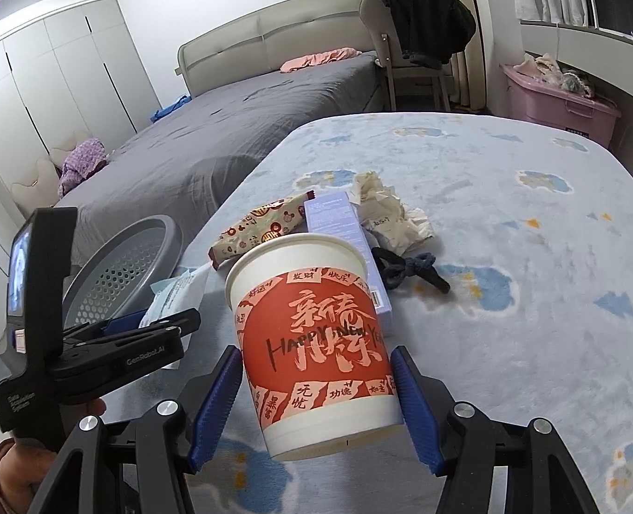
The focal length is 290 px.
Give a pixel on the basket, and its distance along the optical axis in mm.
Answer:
(128, 267), 447 mm

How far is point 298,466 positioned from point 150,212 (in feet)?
2.017

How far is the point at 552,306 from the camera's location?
0.163 metres

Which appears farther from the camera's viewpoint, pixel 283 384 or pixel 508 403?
pixel 508 403

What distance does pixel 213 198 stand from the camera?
0.486 meters

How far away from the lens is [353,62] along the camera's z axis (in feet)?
4.390

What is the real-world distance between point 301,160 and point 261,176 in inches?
2.67

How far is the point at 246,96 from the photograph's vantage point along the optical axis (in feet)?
3.757

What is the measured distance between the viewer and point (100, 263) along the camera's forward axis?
1.336 feet

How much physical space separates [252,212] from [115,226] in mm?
639

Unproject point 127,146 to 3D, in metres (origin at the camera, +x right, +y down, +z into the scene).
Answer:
(-1.198, -0.746, 1.442)

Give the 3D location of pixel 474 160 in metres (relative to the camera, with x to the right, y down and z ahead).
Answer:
(0.215, -0.138, 0.334)

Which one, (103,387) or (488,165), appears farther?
(488,165)

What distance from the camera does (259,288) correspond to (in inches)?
4.20

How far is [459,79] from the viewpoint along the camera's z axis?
1507 mm

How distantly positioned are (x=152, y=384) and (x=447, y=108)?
1777 millimetres

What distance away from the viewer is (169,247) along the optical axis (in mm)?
315

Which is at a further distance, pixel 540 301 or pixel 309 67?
pixel 309 67
